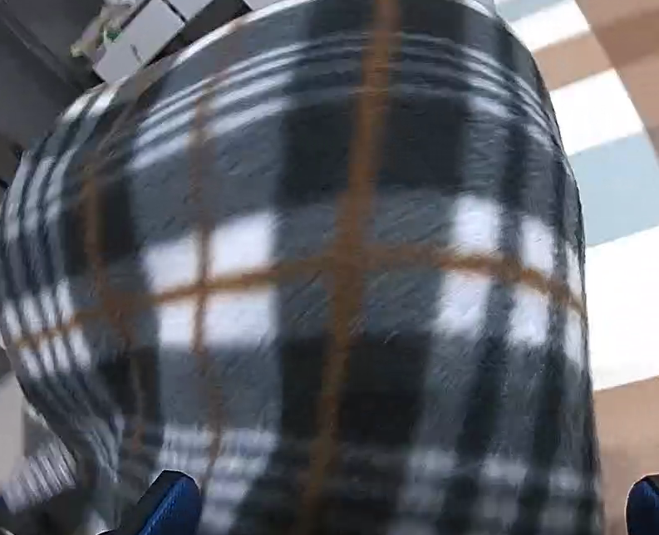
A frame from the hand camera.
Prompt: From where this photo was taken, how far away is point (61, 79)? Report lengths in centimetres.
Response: It's 151.7 cm away.

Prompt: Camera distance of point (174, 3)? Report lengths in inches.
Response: That's 51.8 in.

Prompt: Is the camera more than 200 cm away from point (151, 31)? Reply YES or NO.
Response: NO

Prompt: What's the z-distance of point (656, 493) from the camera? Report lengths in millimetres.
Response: It's 81 mm away.

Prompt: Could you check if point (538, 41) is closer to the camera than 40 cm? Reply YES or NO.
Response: YES

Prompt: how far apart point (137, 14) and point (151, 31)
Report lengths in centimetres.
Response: approx 7.4 cm

